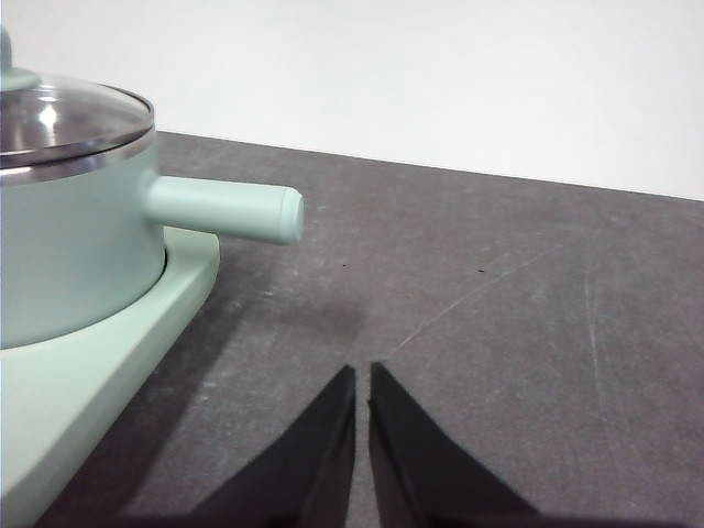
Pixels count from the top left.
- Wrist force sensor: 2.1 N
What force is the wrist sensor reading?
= The wrist sensor reads 2.1 N.
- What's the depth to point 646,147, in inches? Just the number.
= 26.4
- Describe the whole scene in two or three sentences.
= A dark grey surface with scratches and a few specks fills most of the view, with a plain white background behind it. On the left, partly out of frame, is a pale green pot with a clear lid and a thick side handle, resting on a light green base. Two dark gripper fingers reach in from the bottom edge.
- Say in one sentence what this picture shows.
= A pale green pot with a clear lid sits on a light green base at the left of a dark, scuffed surface, with gripper fingers at the bottom.
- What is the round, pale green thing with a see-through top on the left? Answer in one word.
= Pot
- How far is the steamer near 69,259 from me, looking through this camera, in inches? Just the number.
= 9.3
